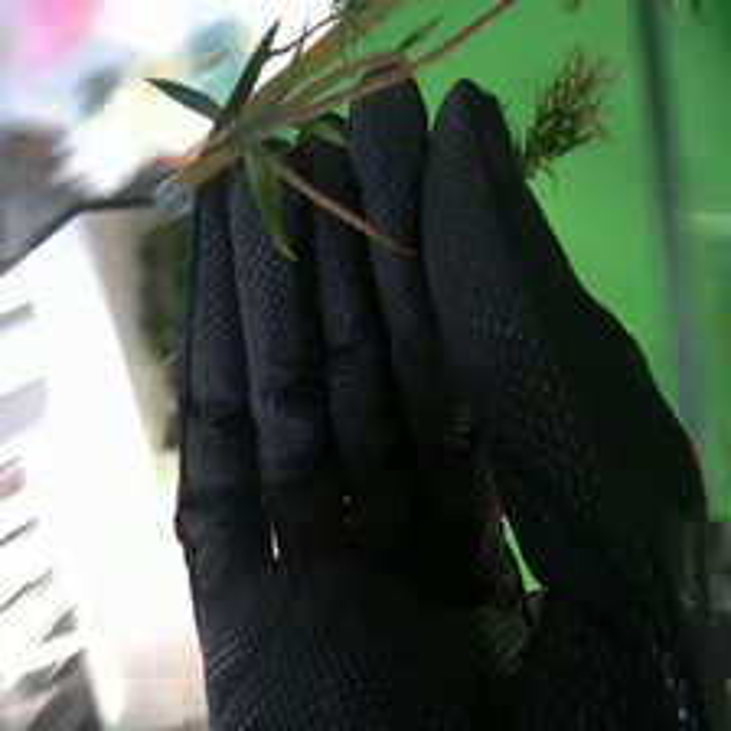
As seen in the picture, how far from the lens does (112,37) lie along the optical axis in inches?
9.61

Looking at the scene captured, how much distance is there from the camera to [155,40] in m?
0.26

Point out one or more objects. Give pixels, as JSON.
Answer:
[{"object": "sprig", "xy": [295, 112]}, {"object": "blossoms", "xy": [63, 24]}]

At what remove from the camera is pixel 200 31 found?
27.4 cm
